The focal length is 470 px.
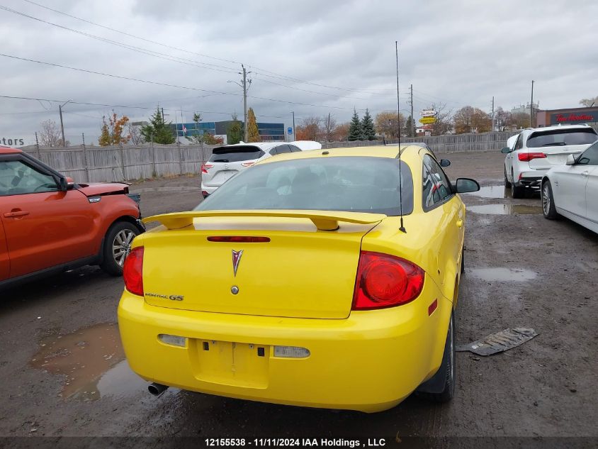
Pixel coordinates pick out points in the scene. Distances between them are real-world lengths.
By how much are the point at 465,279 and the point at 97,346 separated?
12.8ft

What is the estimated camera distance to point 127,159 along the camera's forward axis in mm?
24681

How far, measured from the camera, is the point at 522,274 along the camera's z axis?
549cm

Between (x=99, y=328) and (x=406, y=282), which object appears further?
(x=99, y=328)

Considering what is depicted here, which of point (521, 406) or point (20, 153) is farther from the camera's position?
point (20, 153)

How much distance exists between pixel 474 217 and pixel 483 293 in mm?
5009

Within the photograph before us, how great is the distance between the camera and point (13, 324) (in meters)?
4.67

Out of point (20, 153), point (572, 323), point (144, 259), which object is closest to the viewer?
point (144, 259)

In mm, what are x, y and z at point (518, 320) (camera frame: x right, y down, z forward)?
(1931, 848, 4107)

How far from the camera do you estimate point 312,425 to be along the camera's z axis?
2.71 meters

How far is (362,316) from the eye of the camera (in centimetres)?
217

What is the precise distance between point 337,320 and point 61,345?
304 centimetres

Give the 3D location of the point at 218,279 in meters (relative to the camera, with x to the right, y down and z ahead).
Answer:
(-0.41, 0.28, 2.36)

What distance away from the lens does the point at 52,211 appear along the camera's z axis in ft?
17.0

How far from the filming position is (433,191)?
11.5 feet

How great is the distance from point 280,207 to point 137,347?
1.21m

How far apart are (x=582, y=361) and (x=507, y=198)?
371 inches

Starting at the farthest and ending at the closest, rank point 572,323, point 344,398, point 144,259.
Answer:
1. point 572,323
2. point 144,259
3. point 344,398

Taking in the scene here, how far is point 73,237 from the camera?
5.42 metres

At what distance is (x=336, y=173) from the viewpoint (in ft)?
10.9

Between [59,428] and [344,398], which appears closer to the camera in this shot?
[344,398]

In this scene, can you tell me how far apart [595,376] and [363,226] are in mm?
2050

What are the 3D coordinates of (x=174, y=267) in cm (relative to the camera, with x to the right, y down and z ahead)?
(-67, 23, 250)
